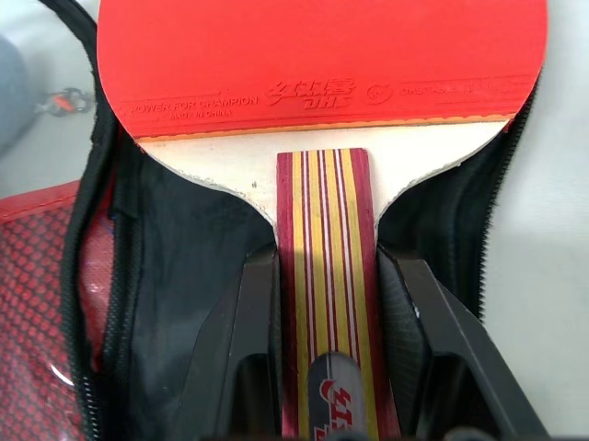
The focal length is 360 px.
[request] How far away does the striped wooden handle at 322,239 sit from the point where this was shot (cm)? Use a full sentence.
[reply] The camera is 8.6 cm from the striped wooden handle at 322,239.
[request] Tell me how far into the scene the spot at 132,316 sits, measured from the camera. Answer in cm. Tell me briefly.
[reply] Looks like 13.3 cm.
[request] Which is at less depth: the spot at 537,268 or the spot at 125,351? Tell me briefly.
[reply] That would be the spot at 537,268.
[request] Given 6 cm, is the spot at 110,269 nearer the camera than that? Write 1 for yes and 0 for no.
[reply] 0
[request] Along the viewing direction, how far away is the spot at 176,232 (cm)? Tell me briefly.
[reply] 13.9 cm.
